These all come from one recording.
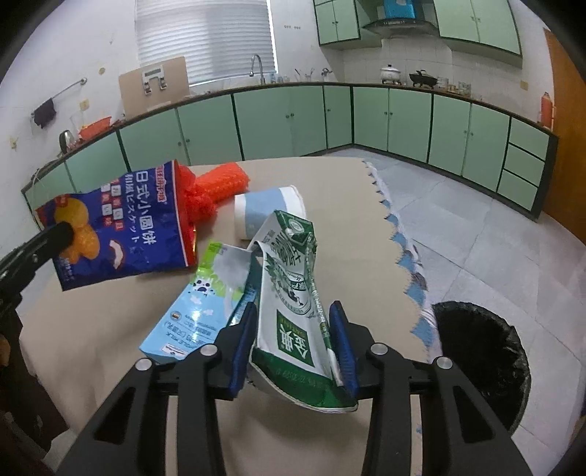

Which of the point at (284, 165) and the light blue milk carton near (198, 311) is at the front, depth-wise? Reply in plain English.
The light blue milk carton near (198, 311) is closest.
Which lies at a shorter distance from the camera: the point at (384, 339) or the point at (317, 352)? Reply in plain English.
Going with the point at (317, 352).
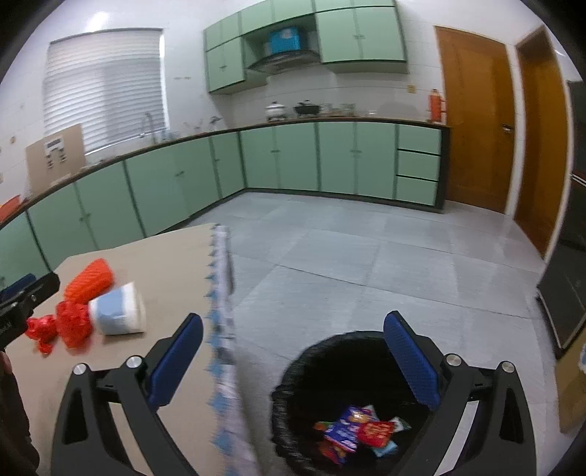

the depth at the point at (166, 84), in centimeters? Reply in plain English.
173.8cm or so.
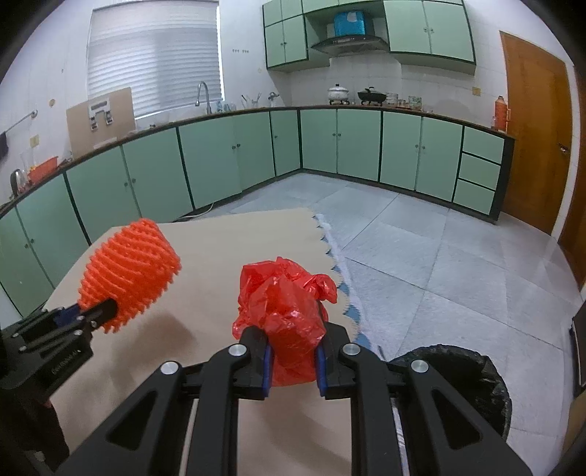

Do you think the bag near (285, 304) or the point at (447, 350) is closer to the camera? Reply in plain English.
The bag near (285, 304) is nearer the lens.
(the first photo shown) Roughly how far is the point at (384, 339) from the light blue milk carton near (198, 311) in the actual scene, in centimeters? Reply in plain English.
I'd say 13.7cm.
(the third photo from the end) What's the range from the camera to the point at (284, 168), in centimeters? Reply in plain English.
43.1cm from the camera.
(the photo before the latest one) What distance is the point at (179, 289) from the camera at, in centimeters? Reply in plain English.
The camera is 29.3cm from the point at (179, 289).
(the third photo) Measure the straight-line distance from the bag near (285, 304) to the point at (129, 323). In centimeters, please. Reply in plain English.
I get 25.6cm.
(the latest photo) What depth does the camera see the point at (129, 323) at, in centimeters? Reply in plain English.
It's roughly 22.1cm from the lens.
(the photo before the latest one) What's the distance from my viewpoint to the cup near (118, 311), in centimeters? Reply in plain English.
20.9cm.
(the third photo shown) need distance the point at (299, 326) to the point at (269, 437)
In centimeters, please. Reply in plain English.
The distance is about 12.4cm.
